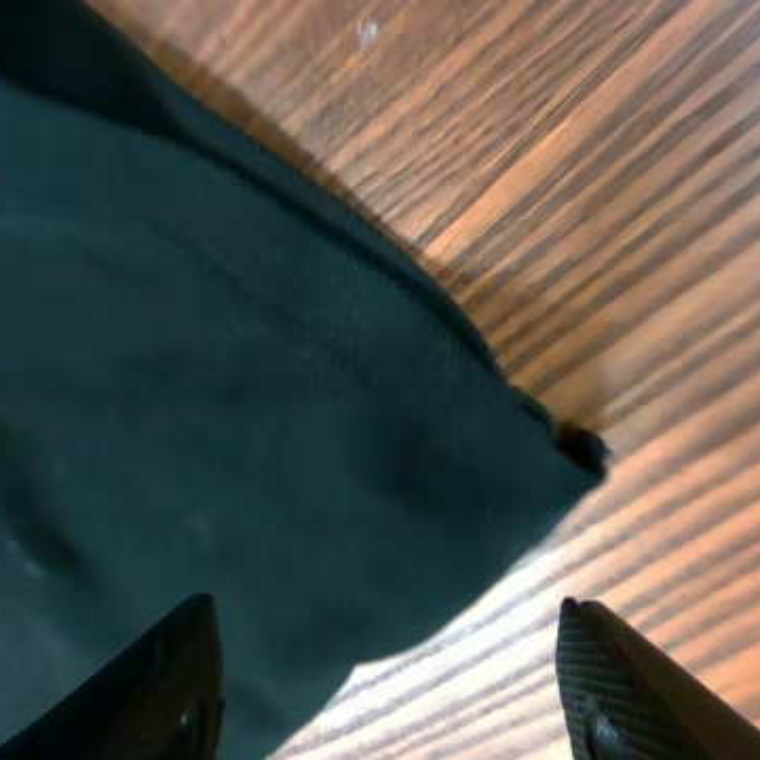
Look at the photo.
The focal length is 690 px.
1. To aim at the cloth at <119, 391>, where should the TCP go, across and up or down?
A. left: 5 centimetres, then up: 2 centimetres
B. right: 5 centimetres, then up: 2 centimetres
A
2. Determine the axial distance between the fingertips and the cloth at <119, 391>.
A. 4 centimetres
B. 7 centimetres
A
